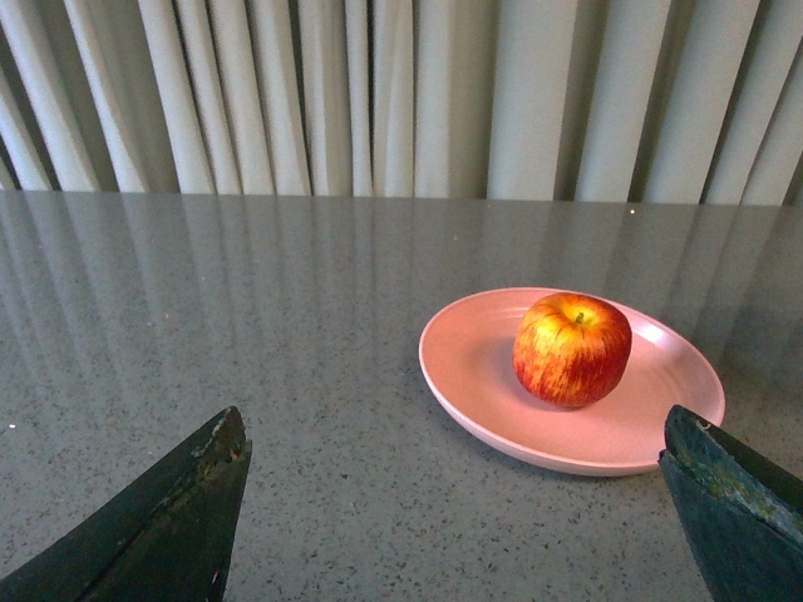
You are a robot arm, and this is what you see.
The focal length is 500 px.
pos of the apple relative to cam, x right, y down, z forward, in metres [0.101, 0.023, 0.291]
